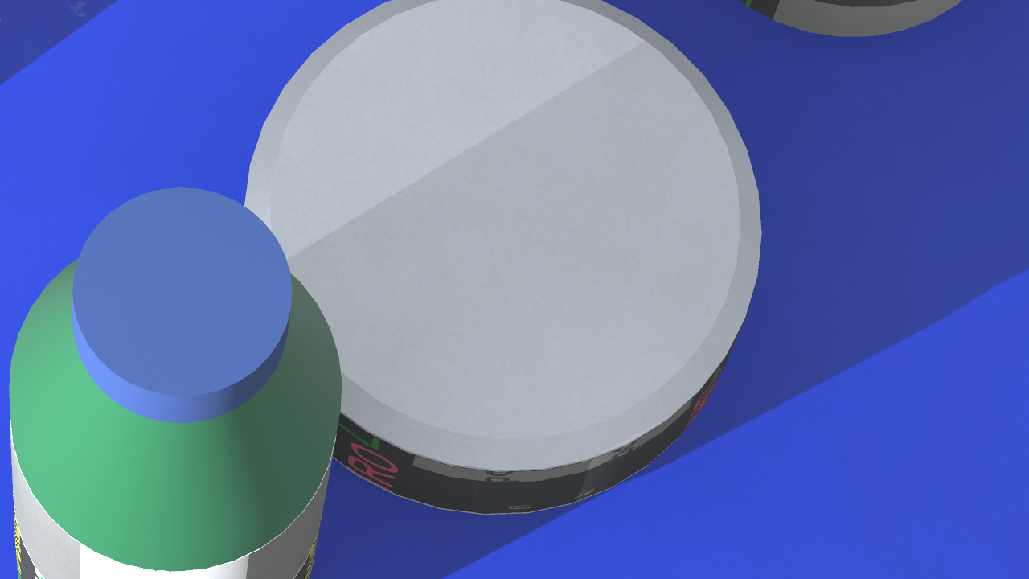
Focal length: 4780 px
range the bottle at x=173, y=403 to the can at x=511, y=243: 134 mm.
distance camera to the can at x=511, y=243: 776 mm.
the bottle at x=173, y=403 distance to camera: 652 mm.
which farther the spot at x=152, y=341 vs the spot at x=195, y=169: The spot at x=195, y=169.
